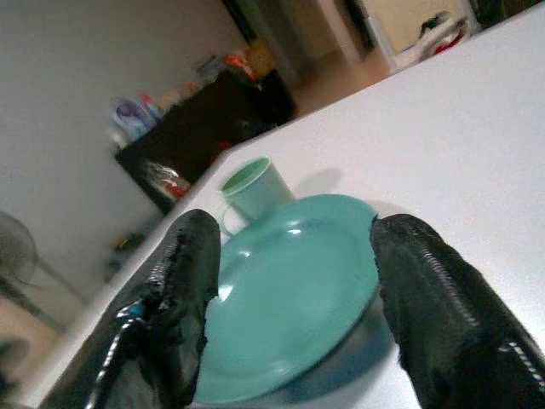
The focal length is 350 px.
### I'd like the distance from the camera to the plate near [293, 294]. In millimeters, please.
~335 mm

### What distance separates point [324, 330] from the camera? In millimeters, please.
~262 mm

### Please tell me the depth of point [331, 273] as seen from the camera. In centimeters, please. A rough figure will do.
~32 cm

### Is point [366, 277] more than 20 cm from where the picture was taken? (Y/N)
Y

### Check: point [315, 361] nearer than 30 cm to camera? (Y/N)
Y

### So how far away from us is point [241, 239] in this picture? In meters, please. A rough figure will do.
~0.43 m

